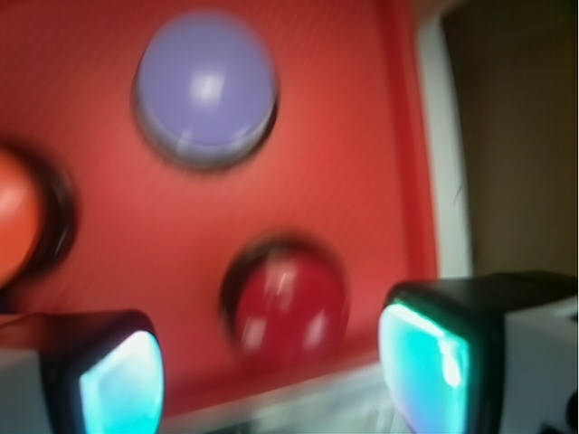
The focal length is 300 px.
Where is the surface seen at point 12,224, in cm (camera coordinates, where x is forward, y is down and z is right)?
(14.3, 0.2, -13.5)

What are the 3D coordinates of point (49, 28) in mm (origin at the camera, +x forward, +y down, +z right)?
(169, -122, -143)

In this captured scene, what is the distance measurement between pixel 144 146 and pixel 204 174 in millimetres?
41

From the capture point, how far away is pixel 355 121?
211mm

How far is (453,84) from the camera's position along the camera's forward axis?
0.739 ft

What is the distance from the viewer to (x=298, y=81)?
202 mm

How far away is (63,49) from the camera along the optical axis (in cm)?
17.2

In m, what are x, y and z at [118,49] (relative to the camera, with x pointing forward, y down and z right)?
(0.179, -0.108, -0.099)

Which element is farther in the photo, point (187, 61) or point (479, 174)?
point (479, 174)

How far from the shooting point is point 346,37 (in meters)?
0.205

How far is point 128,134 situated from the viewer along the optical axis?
0.602 feet

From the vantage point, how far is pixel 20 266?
0.480 feet

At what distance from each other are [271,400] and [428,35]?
0.300 meters

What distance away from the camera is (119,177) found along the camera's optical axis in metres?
0.184

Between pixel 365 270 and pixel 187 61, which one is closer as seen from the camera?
pixel 187 61

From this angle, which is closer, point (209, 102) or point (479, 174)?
point (209, 102)

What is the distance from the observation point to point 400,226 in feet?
0.738

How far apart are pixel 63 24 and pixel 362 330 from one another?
29.2 cm

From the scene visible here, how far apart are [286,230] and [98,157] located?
0.129 meters

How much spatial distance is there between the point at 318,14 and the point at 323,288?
186 millimetres
